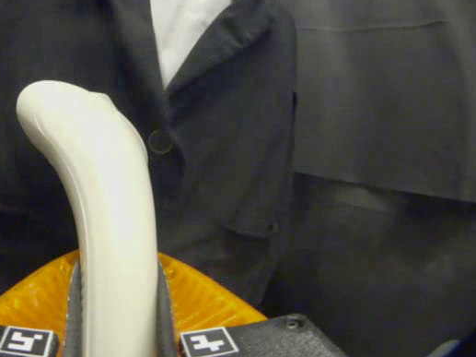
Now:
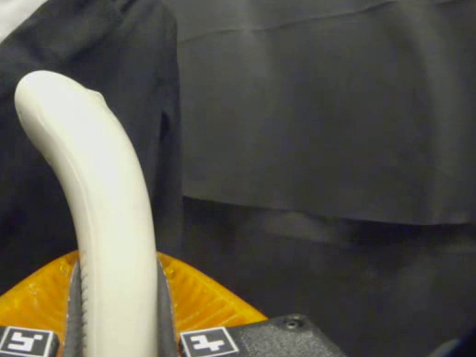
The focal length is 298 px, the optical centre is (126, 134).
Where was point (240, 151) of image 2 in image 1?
[321, 132]
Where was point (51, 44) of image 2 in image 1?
[245, 32]
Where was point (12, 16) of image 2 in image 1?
[208, 5]
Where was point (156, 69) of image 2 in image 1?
[291, 59]
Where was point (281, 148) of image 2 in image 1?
[354, 131]
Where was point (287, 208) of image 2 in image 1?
[356, 180]
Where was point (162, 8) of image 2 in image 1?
[287, 12]
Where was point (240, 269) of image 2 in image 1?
[312, 234]
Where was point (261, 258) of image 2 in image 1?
[331, 224]
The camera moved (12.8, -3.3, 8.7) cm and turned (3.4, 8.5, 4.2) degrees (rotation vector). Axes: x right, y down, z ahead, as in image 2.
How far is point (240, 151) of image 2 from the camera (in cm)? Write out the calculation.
In image 1: (321, 132)
Lens distortion: too large to triangulate
Depth ≈ 50.0 cm
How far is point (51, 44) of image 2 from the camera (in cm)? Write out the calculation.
In image 1: (245, 32)
Lens distortion: too large to triangulate
Depth ≈ 21.1 cm
